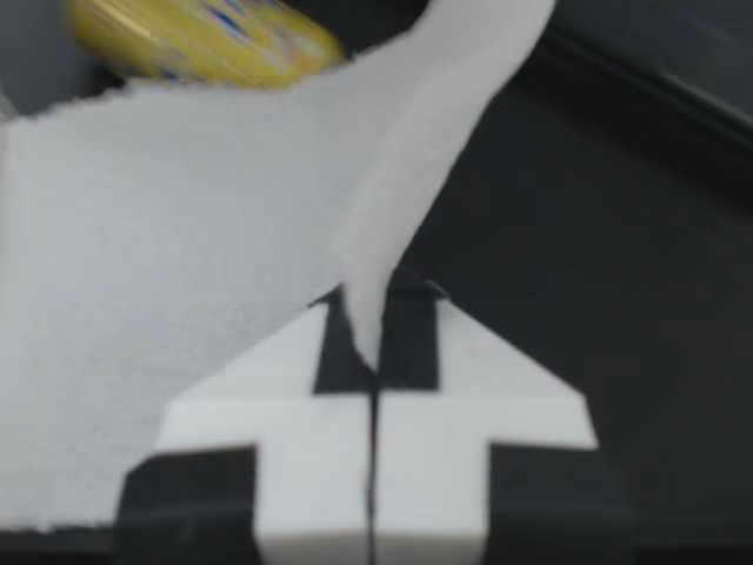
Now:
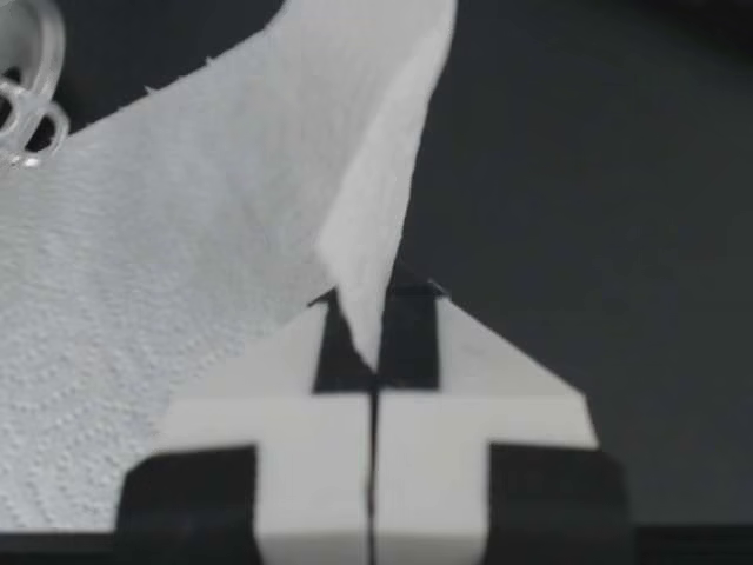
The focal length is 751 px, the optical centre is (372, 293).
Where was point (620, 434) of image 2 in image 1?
[622, 315]
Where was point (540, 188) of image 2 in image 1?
[570, 195]
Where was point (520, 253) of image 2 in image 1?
[561, 223]
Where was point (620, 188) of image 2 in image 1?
[616, 201]
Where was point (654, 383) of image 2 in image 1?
[640, 294]
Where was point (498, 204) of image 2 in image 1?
[547, 198]
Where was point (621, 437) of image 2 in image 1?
[623, 317]
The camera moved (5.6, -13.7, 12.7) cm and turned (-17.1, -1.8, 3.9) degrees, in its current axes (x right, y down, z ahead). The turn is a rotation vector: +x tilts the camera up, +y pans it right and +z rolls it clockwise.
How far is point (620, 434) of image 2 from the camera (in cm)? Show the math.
In image 1: (622, 315)
Lens distortion: small
With the camera's turn undone = (622, 315) rotated by (17.1, 1.8, -3.9) degrees = (652, 66)
Disparity in y = 66 - 434 = -368 px
Pixels from centre = 66 - 293 = -227 px
Depth = (focal length * move down - pixels from centre * move ahead) / disparity = (751 * (-13.7) - (-227) * 12.7) / (-368) = (-10288.7 - (-2882.9)) / (-368) = -7405.8 / (-368) = 20.1 cm
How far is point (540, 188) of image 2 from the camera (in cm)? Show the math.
In image 1: (570, 195)
Lens distortion: small
With the camera's turn undone = (570, 195) rotated by (17.1, 1.8, -3.9) degrees = (599, -68)
Disparity in y = -68 - 188 = -256 px
Pixels from centre = -68 - 293 = -361 px
Depth = (focal length * move down - pixels from centre * move ahead) / disparity = (751 * (-13.7) - (-361) * 12.7) / (-256) = (-10288.7 - (-4584.7)) / (-256) = -5704 / (-256) = 22.3 cm
